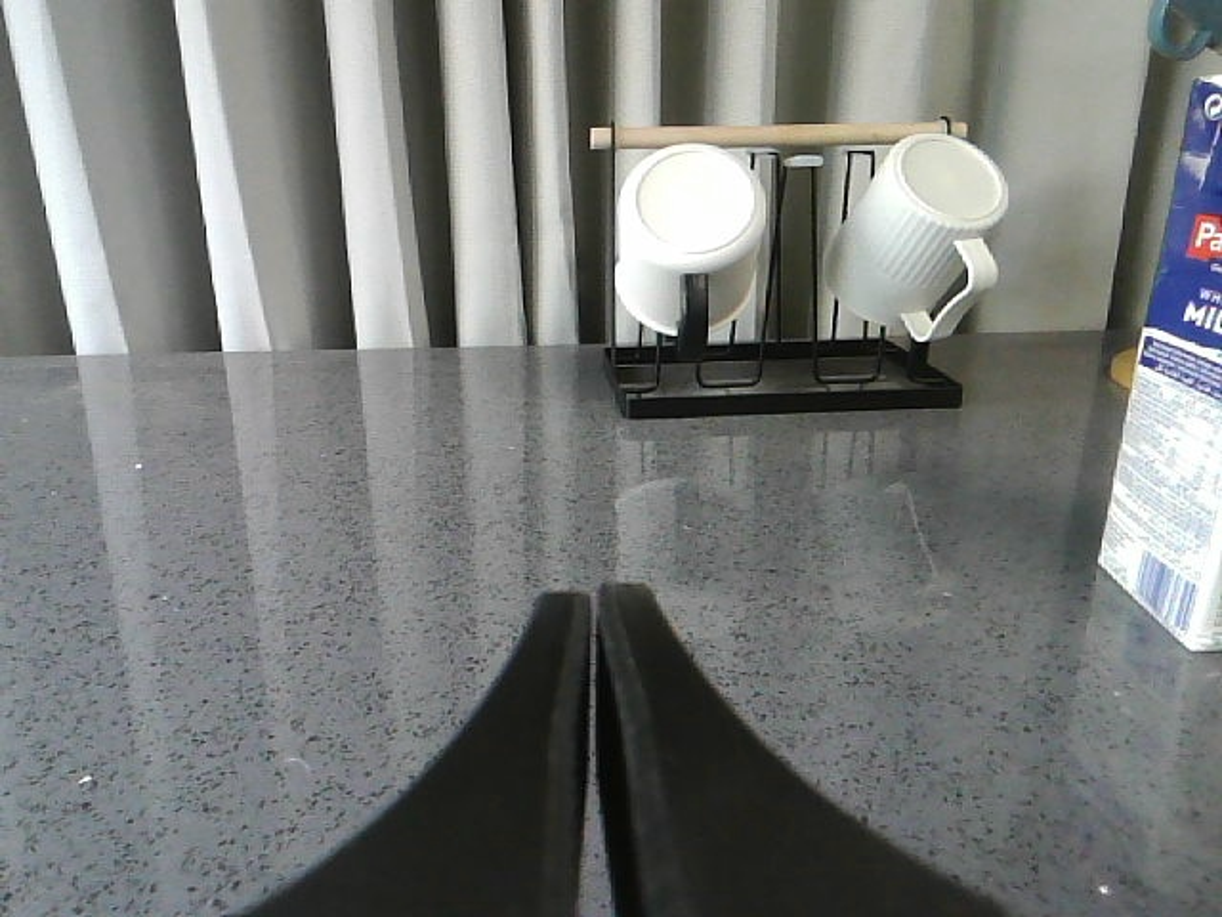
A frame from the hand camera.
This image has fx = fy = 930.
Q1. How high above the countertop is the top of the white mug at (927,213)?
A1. 16.5 cm

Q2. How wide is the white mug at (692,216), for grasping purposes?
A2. 8.0 cm

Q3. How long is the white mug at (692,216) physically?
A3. 12.5 cm

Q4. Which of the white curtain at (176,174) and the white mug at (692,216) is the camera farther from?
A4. the white curtain

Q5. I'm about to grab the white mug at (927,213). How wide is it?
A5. 9.2 cm

